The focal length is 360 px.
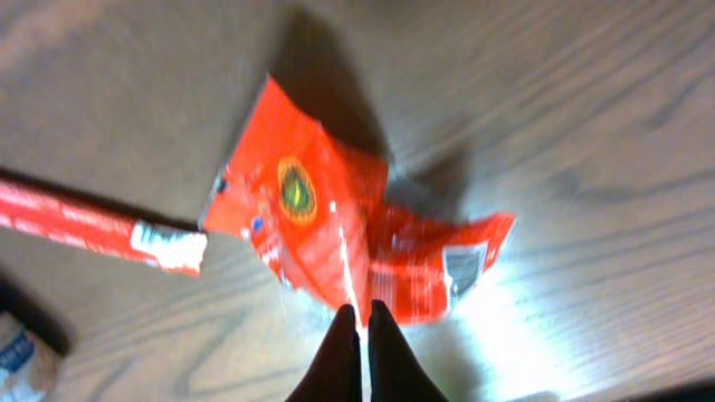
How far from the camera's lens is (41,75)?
18.7cm

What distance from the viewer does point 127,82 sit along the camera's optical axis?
0.186 m

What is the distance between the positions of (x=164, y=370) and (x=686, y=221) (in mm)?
361

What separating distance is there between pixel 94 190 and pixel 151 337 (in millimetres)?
117

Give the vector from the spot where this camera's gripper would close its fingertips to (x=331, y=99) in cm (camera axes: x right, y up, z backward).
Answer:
(-1.1, 8.6, -9.1)

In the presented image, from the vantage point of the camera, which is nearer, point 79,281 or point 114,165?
point 114,165

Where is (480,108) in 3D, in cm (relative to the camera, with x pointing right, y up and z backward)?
(6.4, 4.6, -18.3)

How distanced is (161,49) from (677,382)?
390 mm

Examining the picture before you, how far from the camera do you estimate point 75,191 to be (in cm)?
21.4

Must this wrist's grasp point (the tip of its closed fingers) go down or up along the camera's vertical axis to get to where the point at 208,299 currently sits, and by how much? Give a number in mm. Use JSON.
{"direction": "down", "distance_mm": 33}

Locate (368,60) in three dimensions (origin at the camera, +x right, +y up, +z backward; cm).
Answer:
(0.7, 6.8, -17.7)

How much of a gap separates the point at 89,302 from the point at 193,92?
174mm

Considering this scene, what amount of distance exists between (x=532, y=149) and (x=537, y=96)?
27 mm

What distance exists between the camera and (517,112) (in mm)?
183

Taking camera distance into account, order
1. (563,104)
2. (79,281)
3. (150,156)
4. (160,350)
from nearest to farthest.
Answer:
(563,104) < (150,156) < (79,281) < (160,350)

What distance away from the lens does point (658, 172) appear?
0.631ft

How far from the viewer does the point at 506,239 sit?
0.700 feet

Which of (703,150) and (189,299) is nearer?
(703,150)

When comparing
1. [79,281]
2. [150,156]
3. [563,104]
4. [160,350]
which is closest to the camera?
[563,104]

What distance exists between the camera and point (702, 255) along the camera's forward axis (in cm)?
21.2

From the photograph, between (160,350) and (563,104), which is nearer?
(563,104)

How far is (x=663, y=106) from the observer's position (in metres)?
0.178

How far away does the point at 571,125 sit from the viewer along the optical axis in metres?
0.185

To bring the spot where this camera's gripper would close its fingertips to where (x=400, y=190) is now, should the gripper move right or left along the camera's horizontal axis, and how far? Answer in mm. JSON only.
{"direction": "right", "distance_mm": 26}

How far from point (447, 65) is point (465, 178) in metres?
0.061

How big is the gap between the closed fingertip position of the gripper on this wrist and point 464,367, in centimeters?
20.1

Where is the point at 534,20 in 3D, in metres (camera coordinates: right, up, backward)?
(0.083, 0.083, -0.166)
